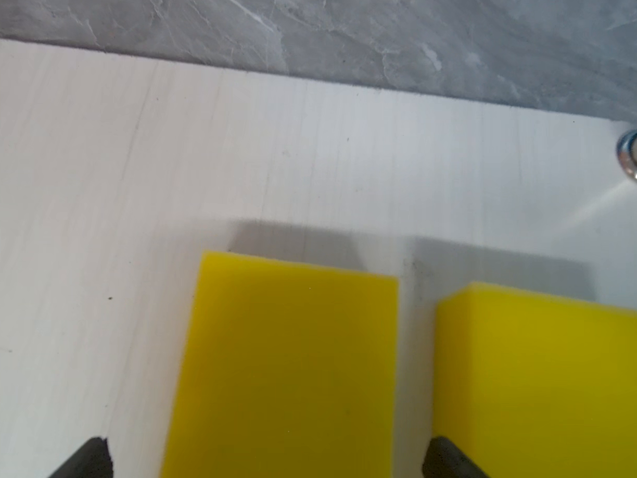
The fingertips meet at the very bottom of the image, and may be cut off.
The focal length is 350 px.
Q: Give the along-axis distance from the fingertip plane to the yellow sponge @ [282, 396]. In mm, please.
A: 20mm
Q: What lateral correction lines the TCP up with the yellow sponge @ [282, 396]? In mm, please.
A: 4mm to the right
